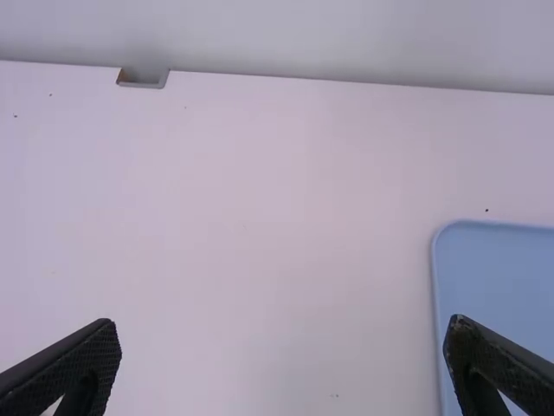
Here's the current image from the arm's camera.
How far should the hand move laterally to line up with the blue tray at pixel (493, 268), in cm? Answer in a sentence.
With respect to the gripper tips, the lateral displacement of the blue tray at pixel (493, 268) is 20.5 centimeters right.
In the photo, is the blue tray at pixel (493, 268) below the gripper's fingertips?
No.
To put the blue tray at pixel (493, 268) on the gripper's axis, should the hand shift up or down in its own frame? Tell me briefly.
Shift down.
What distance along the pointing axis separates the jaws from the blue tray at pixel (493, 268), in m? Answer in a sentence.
In the gripper's forward direction, the gap from the tips to the blue tray at pixel (493, 268) measures 0.197 meters.
